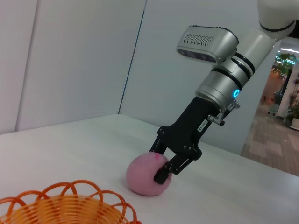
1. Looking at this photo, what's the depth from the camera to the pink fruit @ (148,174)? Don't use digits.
forty-two centimetres
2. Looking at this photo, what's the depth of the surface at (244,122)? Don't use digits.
eighty-one centimetres
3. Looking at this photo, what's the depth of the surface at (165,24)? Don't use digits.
eighty-four centimetres
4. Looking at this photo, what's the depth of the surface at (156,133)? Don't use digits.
seventy-nine centimetres
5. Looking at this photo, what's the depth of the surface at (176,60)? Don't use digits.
eighty-four centimetres
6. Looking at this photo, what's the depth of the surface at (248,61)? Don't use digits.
forty-two centimetres
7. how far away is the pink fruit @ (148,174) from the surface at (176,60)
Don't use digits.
fifty centimetres
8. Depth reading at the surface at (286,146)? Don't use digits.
three hundred eighty-two centimetres
